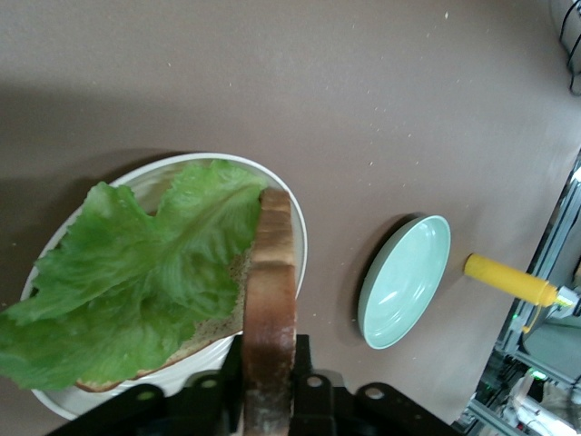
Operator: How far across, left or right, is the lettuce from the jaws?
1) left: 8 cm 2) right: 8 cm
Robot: 1)
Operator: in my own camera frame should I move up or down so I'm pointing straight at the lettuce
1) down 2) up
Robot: 2)
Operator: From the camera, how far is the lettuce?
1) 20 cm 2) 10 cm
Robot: 1)
